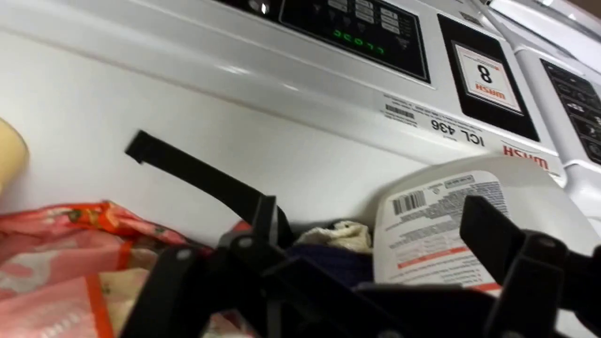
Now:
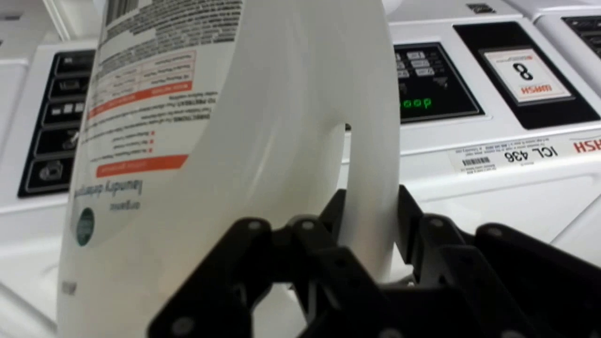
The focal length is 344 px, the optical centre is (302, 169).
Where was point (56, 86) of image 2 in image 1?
out of view
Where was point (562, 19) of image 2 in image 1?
[540, 59]
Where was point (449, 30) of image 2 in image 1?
[432, 15]
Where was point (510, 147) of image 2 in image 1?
[440, 118]
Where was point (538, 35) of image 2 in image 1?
[513, 59]
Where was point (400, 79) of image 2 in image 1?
[362, 20]
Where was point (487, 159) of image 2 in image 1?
[412, 116]
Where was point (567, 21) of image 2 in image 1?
[544, 63]
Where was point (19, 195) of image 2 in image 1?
out of view
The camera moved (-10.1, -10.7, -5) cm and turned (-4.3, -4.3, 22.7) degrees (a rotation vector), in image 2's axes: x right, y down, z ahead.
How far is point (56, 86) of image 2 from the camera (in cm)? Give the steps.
Same point in image 1: out of view, so can't triangulate
Estimated depth ≈ 37.6 cm
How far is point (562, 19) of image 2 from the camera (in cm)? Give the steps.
Same point in image 1: (540, 59)
Lens distortion: small
With the camera's turn undone = (540, 59) rotated by (4.3, 4.3, -22.7) degrees = (516, -74)
Parallax in y = -74 - 19 = -93 px
Pixels from centre = -74 - 169 = -243 px
Depth = (focal length × move down - pixels from centre × move ahead) / parallax = (344 × (-10.7) - (-243) × (-5)) / (-93) = (-3680.8 - 1215) / (-93) = -4895.8 / (-93) = 52.6 cm
